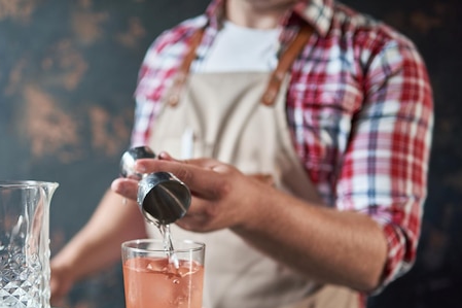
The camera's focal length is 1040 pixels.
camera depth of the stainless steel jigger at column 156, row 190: 38 inches
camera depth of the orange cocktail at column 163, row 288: 39 inches
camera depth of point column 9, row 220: 39 inches
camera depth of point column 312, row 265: 52 inches
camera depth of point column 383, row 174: 56 inches
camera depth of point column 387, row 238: 54 inches
